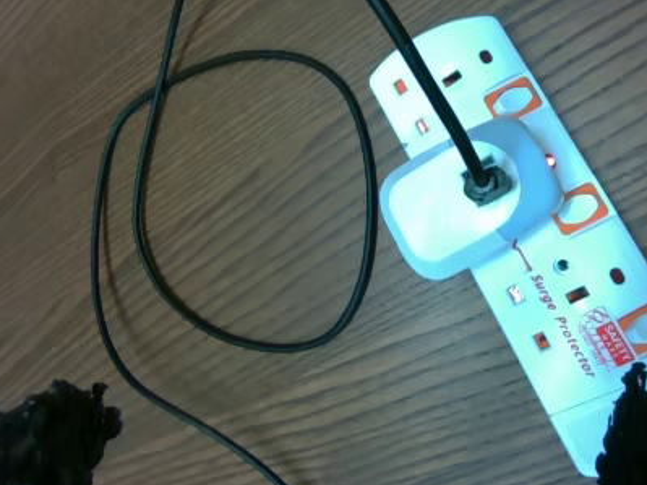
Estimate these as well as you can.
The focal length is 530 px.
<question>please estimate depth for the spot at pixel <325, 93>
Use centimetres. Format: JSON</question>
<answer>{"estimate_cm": 29.2}</answer>
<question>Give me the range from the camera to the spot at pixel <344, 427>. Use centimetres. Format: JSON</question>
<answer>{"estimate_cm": 29.4}</answer>
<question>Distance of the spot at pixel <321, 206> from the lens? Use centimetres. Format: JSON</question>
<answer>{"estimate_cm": 29.6}</answer>
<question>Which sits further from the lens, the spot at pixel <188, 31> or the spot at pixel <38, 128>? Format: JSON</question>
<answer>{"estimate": "spot at pixel <38, 128>"}</answer>
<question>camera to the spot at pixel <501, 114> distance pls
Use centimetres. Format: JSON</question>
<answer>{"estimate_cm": 22.3}</answer>
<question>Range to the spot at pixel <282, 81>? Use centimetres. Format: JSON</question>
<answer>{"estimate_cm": 30.5}</answer>
